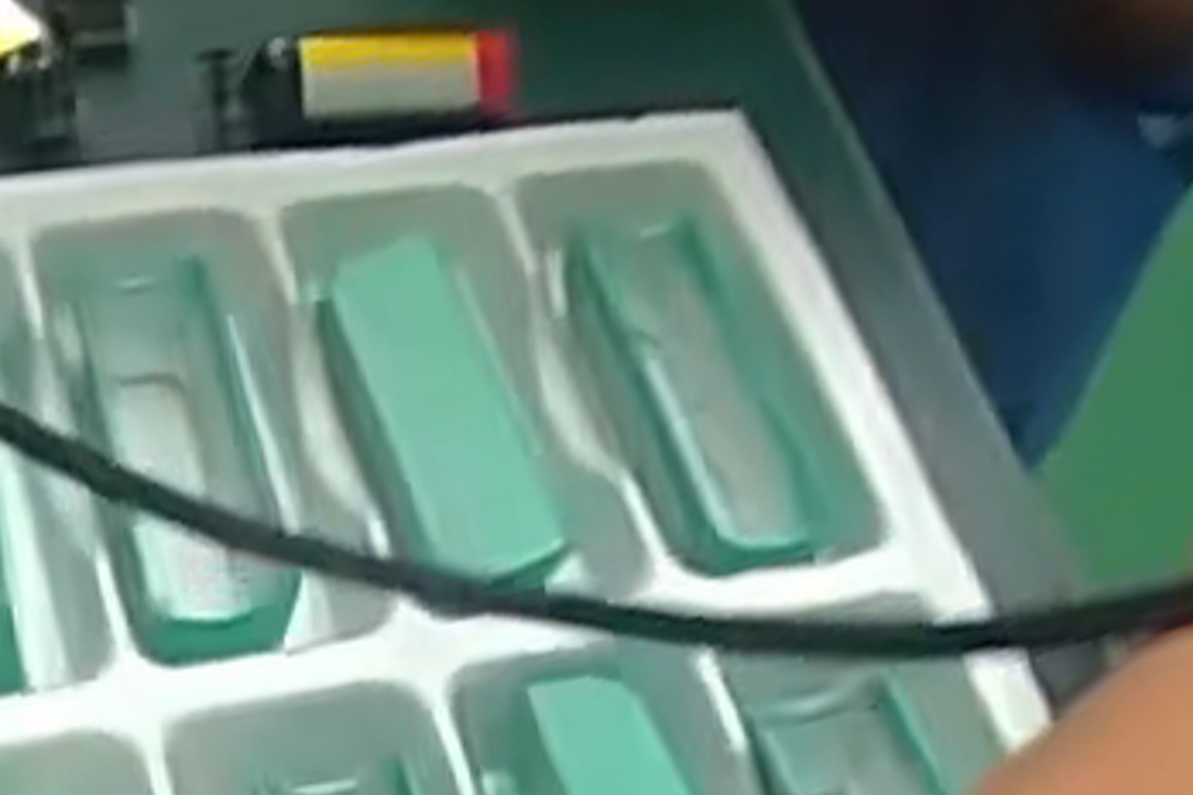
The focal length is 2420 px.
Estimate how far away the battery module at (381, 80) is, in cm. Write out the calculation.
Edges: (209, 95), (517, 78)
True size ≈ 6.7 cm
Size in the image = √((517 - 209)² + (95 - 78)²) = 308 px
Depth = focal length · true size / size in the image = 2420 · 6.7 / 308 = 52.6 cm
